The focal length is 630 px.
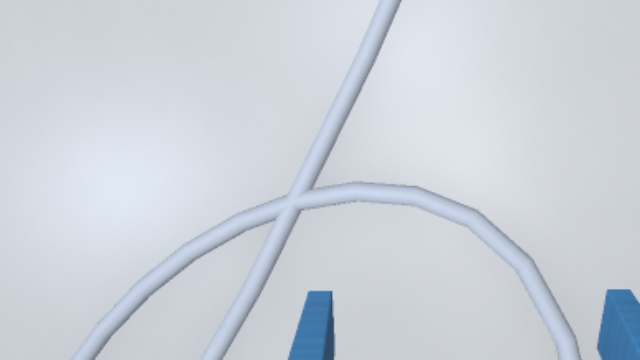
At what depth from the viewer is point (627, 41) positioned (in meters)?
0.172

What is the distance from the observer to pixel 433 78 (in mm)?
189

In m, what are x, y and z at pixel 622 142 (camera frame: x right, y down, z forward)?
(0.087, -0.011, 0.173)

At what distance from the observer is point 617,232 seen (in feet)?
0.573

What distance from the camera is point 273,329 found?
206 millimetres

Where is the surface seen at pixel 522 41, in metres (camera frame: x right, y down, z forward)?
(0.060, -0.041, 0.180)

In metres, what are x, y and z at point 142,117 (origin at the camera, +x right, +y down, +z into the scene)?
(-0.058, -0.021, 0.217)

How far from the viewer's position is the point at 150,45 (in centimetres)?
21.6

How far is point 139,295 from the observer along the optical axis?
8.37 inches

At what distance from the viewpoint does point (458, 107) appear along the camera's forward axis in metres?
0.187

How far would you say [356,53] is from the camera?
0.641 ft

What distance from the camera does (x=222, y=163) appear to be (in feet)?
0.687
